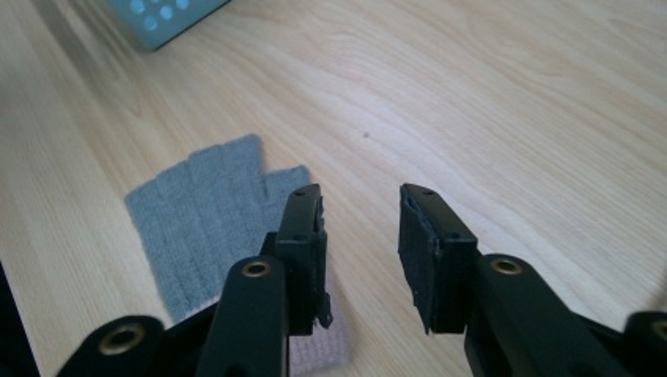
What's the distance to the surface at 417,346 from the camera position? Spell it out.
seventeen centimetres
Point to the glove. Don't guess: give 'absent' if it isn't shown.
203,212
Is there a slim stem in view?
no
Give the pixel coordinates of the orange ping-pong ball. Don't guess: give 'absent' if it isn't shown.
absent
How much distance separates the camera from the surface at 326,206? Spell it out.
twenty-one centimetres
